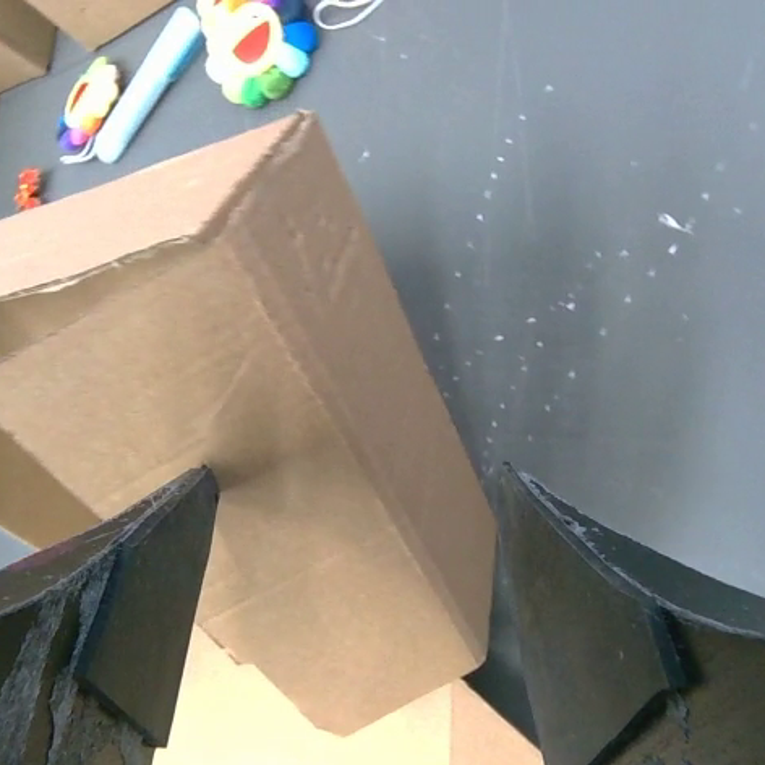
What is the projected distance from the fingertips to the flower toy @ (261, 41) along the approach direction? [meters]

0.308 meters.

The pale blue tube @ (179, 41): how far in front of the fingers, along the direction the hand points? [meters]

0.363 meters.

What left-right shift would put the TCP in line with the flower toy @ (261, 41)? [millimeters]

Left 58 millimeters.

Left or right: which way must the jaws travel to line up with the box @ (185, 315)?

Left.

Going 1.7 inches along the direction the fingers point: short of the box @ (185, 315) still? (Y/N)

N.

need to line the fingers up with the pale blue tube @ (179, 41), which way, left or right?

Left.

